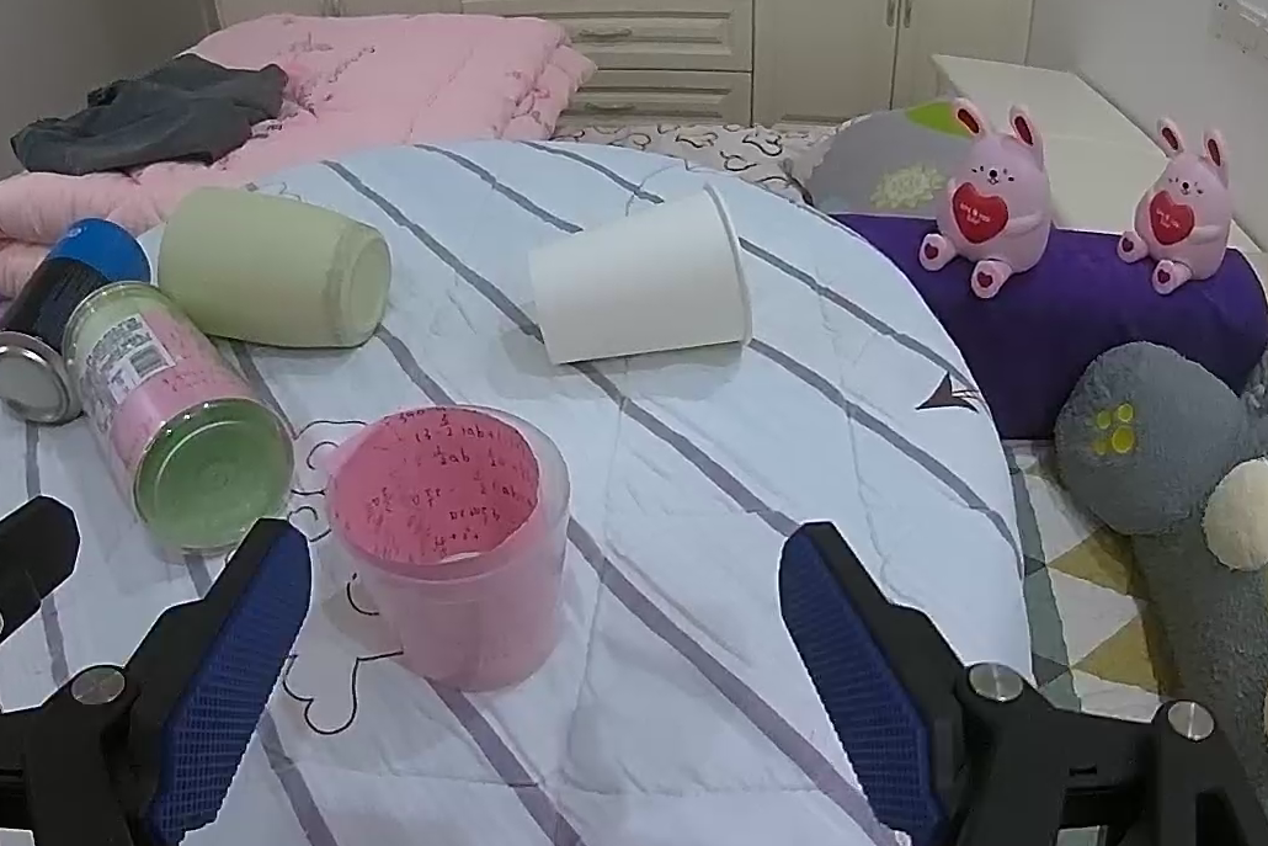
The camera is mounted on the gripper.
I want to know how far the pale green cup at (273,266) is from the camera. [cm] 34 cm
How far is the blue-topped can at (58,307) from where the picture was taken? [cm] 33 cm
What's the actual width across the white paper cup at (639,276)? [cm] 6 cm
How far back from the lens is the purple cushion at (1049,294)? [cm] 59 cm
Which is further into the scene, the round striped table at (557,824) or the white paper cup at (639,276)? The white paper cup
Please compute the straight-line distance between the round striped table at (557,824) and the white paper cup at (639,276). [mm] 208 mm
